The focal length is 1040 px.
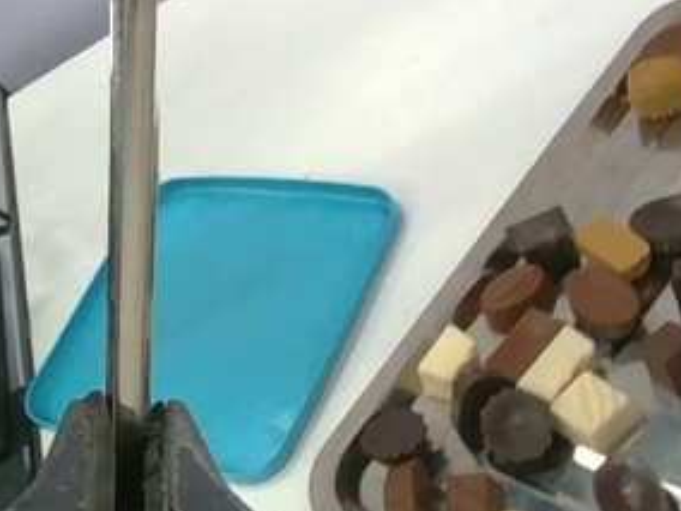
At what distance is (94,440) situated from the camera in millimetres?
118

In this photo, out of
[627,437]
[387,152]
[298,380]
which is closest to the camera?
[627,437]

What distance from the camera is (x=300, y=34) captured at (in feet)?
2.384

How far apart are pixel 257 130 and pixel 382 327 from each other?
20.0 centimetres

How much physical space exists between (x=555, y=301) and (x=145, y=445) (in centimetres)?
40.8

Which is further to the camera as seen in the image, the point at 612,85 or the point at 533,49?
the point at 533,49

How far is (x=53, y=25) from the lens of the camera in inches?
33.79

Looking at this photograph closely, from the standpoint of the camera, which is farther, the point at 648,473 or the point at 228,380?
the point at 228,380

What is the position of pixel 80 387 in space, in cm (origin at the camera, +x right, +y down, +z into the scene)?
(-15.3, 7.8, 59.2)

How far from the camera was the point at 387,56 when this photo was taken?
67.4 centimetres

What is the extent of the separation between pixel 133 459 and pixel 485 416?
1.163 feet

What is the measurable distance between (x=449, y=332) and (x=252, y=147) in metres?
0.235

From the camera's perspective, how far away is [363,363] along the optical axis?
527mm

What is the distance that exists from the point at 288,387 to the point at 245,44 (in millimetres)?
308

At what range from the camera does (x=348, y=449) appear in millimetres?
487

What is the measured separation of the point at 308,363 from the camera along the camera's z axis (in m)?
0.536

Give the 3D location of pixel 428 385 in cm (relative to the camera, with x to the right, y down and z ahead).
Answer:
(3.8, 6.0, 48.9)

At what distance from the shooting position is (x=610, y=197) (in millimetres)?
533

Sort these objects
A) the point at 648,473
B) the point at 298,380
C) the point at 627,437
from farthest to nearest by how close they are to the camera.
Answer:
1. the point at 298,380
2. the point at 627,437
3. the point at 648,473

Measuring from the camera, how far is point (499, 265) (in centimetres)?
52.9

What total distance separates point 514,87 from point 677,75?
0.315 feet

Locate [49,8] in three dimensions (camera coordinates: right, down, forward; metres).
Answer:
(-0.243, -0.207, 0.847)
